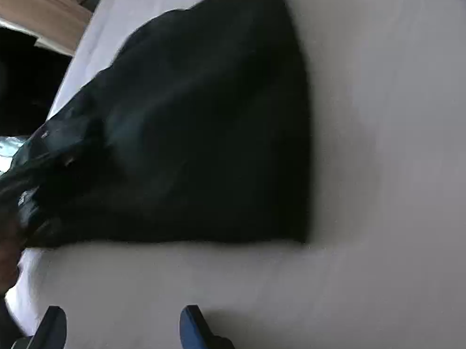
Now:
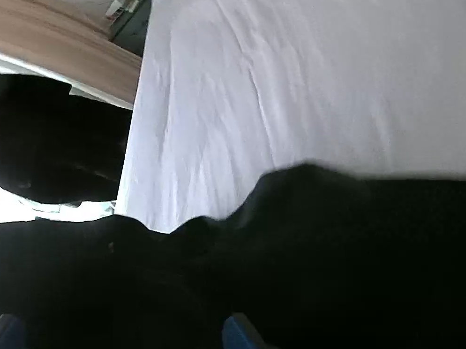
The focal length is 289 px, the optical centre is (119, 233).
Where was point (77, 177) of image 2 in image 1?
[33, 114]
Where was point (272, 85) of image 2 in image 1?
[163, 2]
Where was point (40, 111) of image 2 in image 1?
[6, 56]
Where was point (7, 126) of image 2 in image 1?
out of view
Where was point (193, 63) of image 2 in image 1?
[125, 4]
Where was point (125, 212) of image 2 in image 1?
[59, 108]
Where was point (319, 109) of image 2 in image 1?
[184, 5]
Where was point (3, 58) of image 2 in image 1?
out of view
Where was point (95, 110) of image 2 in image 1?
[56, 60]
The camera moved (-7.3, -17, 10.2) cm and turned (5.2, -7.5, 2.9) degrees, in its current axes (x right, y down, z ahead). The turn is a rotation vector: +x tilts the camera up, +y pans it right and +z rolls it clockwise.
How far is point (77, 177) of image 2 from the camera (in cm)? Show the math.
Same point in image 1: (33, 114)
Lens distortion: too large to triangulate
Depth ~ 110.1 cm
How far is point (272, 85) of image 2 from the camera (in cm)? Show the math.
Same point in image 1: (163, 2)
Lens distortion: too large to triangulate
Depth ~ 26.0 cm
